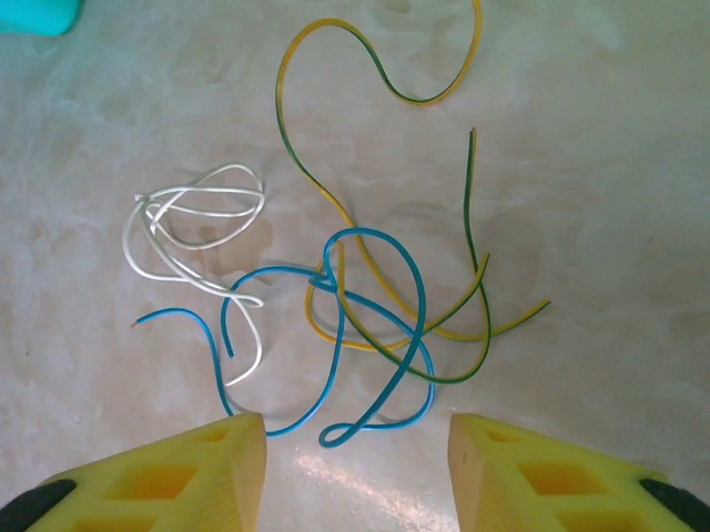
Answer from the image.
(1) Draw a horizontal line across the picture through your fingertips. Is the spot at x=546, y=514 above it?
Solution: No.
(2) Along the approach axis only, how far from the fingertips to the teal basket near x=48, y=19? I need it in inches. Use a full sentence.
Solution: In the gripper's forward direction, the gap from the tips to the teal basket near x=48, y=19 measures 7.8 in.
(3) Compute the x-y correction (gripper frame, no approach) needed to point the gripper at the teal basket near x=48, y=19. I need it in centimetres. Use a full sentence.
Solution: The sideways and vertical offset from the gripper's axis to the teal basket near x=48, y=19 is 16.3 cm to the left and 9.3 cm up.
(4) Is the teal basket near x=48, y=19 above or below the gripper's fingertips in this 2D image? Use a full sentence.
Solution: In the 2D image, the teal basket near x=48, y=19 is above the gripper's fingertips.
